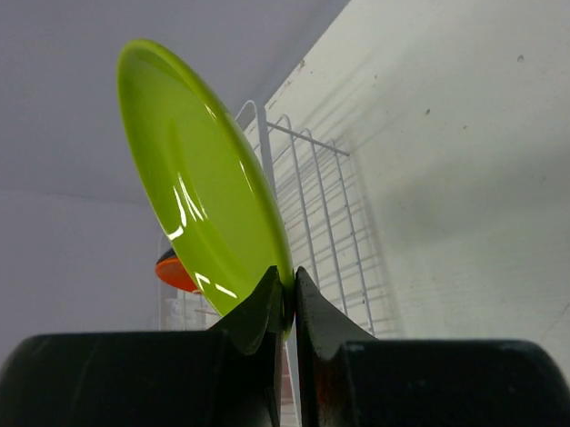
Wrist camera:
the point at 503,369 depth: 1.2 in.
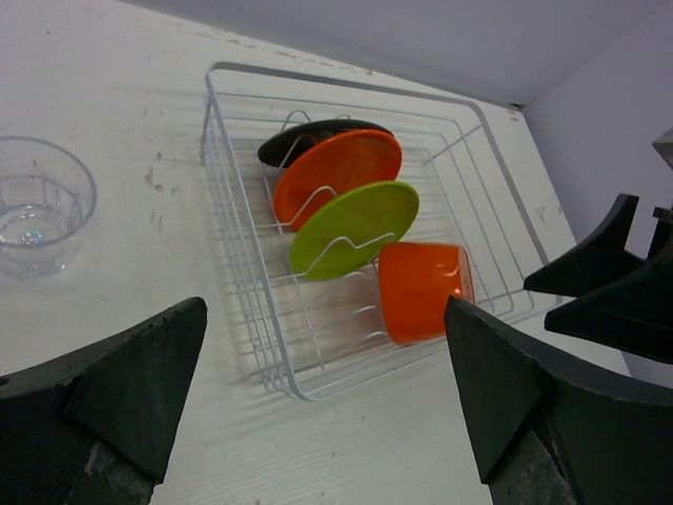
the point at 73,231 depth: 13.8 in.
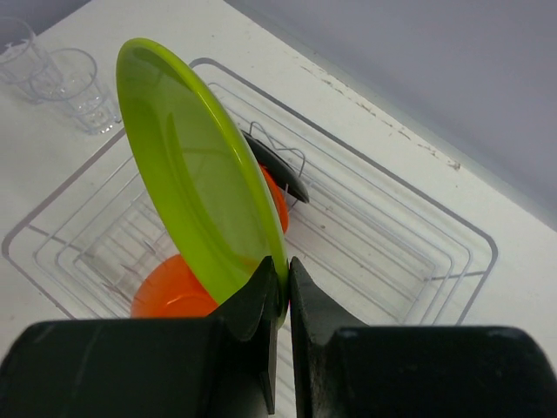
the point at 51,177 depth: 18.7 in.
